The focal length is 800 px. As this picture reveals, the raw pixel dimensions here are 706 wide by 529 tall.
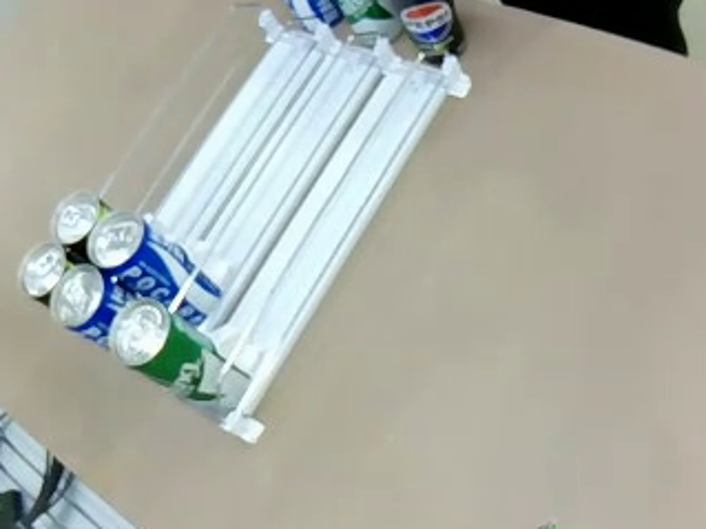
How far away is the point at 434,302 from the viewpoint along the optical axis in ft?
2.14

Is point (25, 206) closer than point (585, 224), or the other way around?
point (585, 224)

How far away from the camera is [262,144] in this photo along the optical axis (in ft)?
2.54

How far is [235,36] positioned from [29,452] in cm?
55.5

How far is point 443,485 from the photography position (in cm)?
58.6

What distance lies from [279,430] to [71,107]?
0.51m

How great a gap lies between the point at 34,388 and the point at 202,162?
0.938 feet

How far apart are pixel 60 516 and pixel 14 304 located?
0.834ft

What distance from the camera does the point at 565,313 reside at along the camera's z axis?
0.61 m

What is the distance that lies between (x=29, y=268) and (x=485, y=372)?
1.285 feet

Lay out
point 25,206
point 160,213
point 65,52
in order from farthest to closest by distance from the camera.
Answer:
point 65,52 > point 25,206 > point 160,213

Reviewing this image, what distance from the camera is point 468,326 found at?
2.077ft

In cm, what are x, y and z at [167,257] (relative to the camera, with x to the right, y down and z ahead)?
(-14.9, -0.6, 63.4)

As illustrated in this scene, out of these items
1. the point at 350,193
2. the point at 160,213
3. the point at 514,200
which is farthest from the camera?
the point at 160,213

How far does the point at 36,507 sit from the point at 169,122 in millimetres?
463

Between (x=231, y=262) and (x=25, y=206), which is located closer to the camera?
(x=231, y=262)

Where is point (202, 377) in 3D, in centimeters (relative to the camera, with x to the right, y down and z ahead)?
(-11.5, 8.6, 60.2)

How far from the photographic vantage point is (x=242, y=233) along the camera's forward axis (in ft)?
2.43

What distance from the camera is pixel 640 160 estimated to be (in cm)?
63.9

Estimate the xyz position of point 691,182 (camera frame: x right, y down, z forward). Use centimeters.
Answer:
(27.6, -6.8, 61.4)

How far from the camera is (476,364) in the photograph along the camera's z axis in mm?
618

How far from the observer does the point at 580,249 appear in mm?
626

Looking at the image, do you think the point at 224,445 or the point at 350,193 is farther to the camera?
the point at 350,193
